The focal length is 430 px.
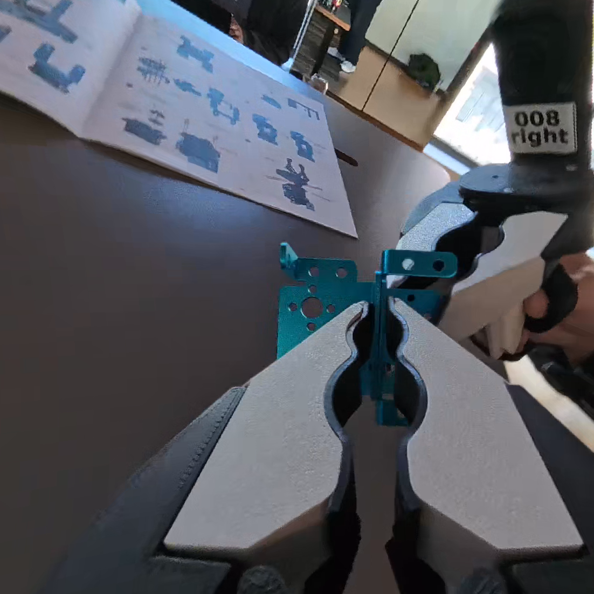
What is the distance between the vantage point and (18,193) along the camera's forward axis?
0.273m

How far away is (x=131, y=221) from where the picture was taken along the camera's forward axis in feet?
0.954

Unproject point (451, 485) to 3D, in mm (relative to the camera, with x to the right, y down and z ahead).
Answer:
(27, 32, 66)

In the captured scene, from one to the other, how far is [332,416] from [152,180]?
0.923 ft

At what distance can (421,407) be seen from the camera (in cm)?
8.6

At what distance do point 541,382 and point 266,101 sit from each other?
414mm

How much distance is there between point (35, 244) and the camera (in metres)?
0.251

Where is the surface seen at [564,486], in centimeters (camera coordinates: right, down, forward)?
(4.5, 3.2, 6.2)

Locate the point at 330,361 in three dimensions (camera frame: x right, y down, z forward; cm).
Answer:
(1.0, 1.6, 10.3)

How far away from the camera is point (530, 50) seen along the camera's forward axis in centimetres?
20.3

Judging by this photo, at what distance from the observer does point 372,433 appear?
0.787 feet

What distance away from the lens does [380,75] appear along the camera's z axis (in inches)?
116.34

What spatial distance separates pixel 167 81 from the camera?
0.441 m

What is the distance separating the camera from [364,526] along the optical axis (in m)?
0.196
